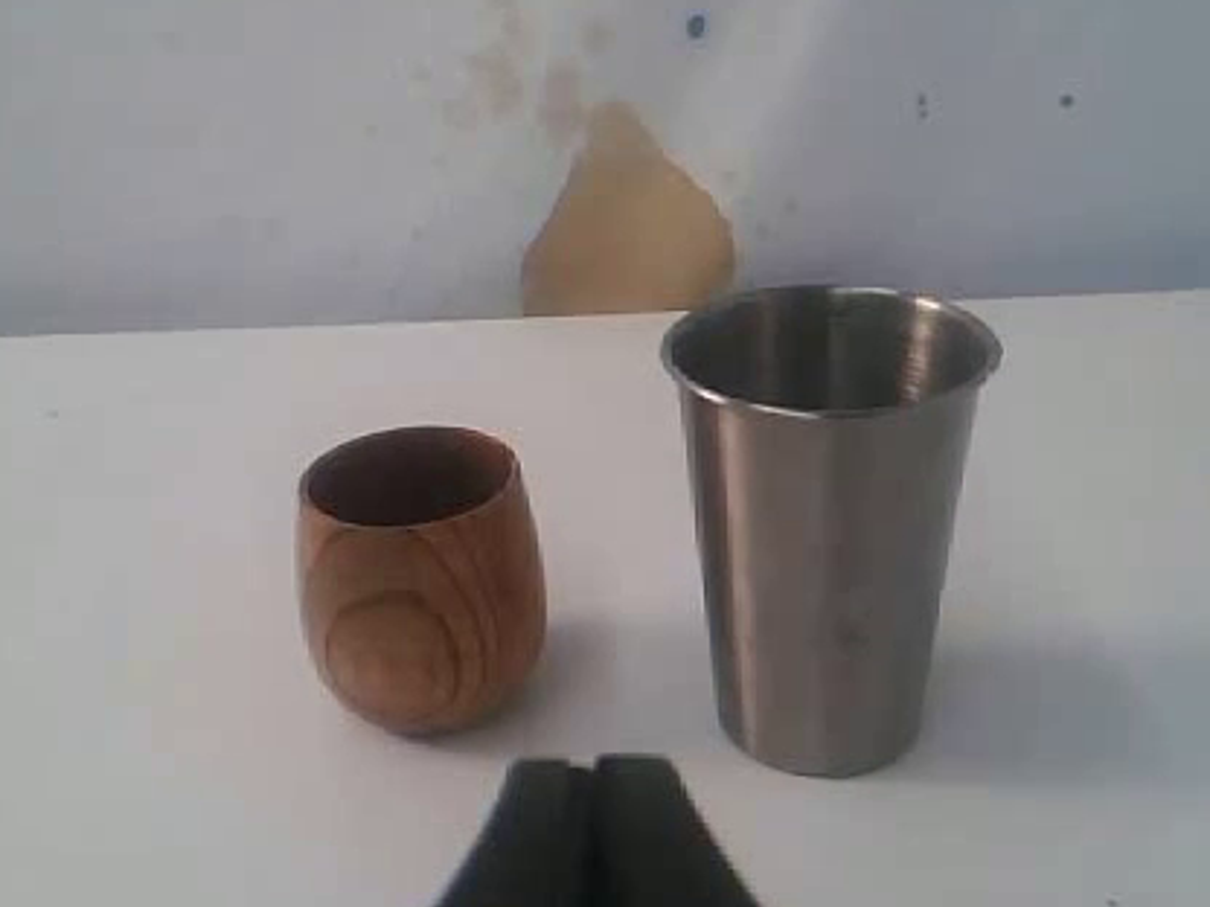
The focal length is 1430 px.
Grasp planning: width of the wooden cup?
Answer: 6.8 centimetres
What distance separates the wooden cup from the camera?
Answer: 37.8 centimetres
